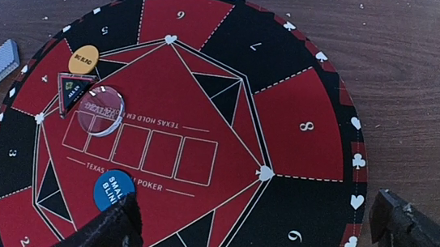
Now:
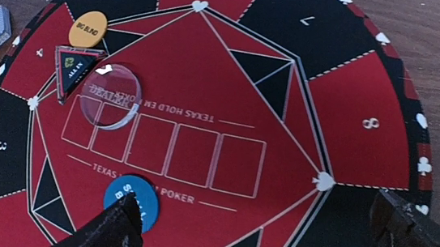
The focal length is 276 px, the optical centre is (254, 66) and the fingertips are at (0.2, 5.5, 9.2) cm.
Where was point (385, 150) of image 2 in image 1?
[319, 148]
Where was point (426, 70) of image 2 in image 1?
[363, 80]
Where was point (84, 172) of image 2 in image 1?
[79, 170]
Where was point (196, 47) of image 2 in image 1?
[167, 71]
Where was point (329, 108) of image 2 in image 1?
[270, 115]
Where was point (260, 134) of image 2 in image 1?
[213, 137]
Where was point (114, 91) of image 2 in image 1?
[104, 106]
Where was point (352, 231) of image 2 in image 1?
[291, 215]
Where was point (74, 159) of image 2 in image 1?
[71, 160]
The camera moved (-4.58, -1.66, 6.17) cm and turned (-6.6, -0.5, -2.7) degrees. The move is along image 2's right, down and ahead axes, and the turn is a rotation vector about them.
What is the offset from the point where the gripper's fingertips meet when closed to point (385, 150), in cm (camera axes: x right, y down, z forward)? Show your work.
Match in image 1: (319, 148)
Lens distortion: too large to triangulate
Depth: about 20.7 cm
Right of the camera: about 11.0 cm
Down from the camera: about 7.0 cm
Offset = (right, down, depth) - fingertips = (11.0, 7.0, 20.7) - (0.2, 5.5, 9.2) = (10.8, 1.5, 11.5) cm
Would the fingertips close on that exact spot? no
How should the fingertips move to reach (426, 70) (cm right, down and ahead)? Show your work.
Match in image 1: (363, 80)
Lens distortion: too large to triangulate
Depth: about 24.4 cm
Right of the camera: about 17.6 cm
Down from the camera: about 0.4 cm
Offset = (right, down, depth) - fingertips = (17.6, 0.4, 24.4) - (0.2, 5.5, 9.2) = (17.4, -5.1, 15.2) cm
Would the fingertips close on that exact spot? no
